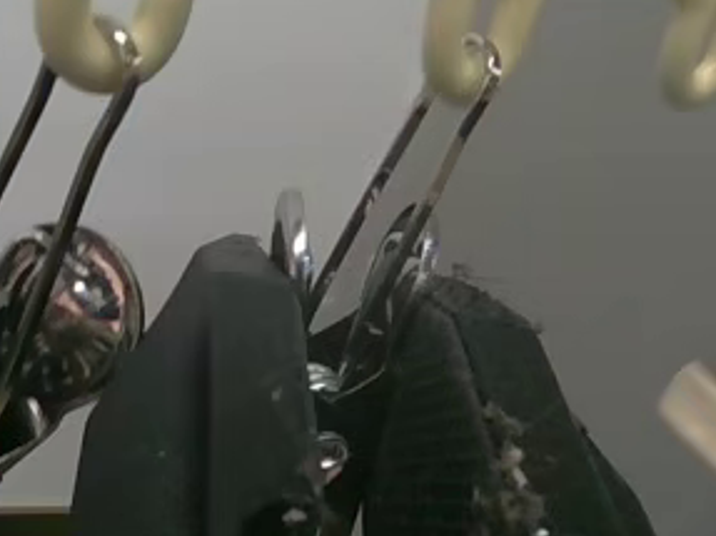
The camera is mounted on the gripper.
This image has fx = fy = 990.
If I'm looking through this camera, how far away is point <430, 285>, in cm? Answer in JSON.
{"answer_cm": 9.1}
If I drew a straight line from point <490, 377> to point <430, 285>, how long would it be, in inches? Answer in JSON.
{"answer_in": 0.6}
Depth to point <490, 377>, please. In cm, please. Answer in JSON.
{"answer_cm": 7.8}
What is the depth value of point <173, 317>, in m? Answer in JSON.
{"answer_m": 0.080}
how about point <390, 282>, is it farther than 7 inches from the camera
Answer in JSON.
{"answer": false}
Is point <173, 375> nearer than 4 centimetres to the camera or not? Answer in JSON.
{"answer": false}
